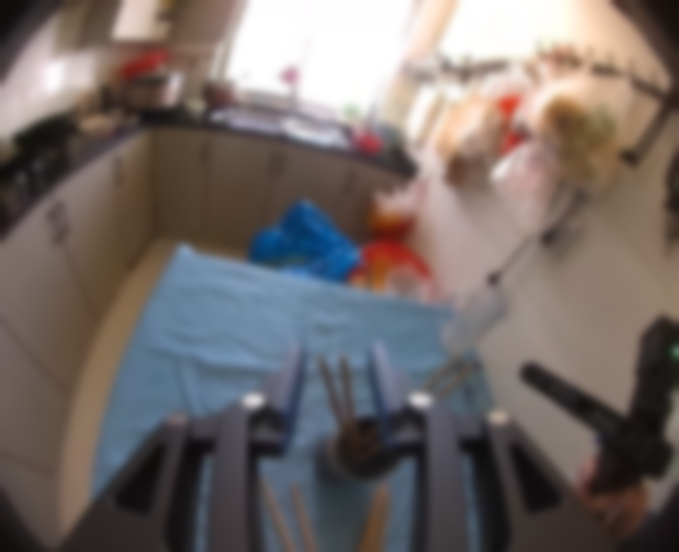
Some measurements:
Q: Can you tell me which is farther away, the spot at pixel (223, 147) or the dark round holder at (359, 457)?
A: spot at pixel (223, 147)
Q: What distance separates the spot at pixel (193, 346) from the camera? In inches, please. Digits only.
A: 13.7
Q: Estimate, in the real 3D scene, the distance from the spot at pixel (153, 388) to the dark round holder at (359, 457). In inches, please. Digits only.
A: 11.3
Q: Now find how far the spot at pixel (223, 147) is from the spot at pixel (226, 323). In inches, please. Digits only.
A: 42.7
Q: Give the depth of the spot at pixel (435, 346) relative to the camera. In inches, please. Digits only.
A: 20.8
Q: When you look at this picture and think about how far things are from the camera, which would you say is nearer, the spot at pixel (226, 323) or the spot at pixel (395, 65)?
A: spot at pixel (226, 323)
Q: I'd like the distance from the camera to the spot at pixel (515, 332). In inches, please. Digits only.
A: 22.7
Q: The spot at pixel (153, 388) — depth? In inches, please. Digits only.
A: 10.9
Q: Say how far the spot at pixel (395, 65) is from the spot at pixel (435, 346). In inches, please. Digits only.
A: 67.7
